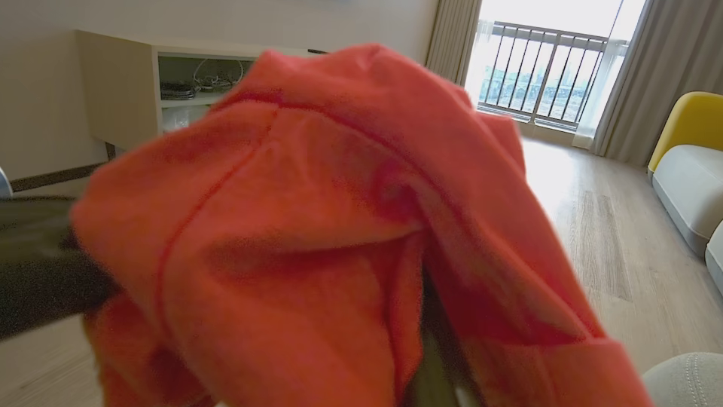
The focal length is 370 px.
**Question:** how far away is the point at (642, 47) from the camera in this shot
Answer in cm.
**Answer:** Depth: 281.4 cm.

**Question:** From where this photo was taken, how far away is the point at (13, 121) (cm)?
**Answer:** Roughly 113.3 cm.

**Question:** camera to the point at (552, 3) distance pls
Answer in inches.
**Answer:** That's 122.0 in.

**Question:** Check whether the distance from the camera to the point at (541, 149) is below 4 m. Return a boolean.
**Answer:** True

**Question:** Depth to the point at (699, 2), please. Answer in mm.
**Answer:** The camera is 2577 mm from the point at (699, 2).

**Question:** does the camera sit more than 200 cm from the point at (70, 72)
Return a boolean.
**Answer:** False

